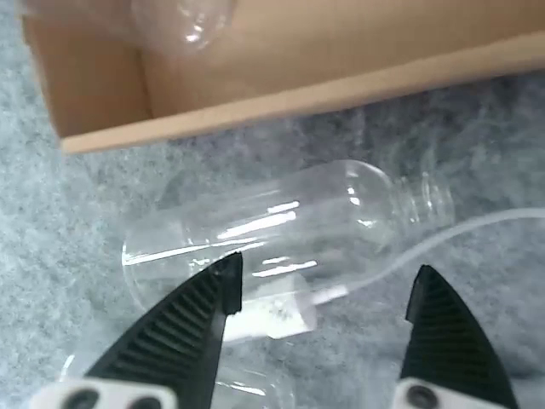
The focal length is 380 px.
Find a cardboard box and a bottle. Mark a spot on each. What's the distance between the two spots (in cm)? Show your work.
Cardboard box: at (290, 57), depth ≈ 14.7 cm
Bottle: at (315, 230), depth ≈ 15.8 cm
Difference in the image plane ≈ 6.8 cm
Depth difference = 15.8 - 14.7 = 1.1 cm
Straight-line distance = √(difference in the image plane² + depth difference²) = √(6.8² + 1.1²) = 6.9 cm
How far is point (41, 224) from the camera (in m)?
0.19
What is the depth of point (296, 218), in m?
0.16
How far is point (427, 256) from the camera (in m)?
0.15
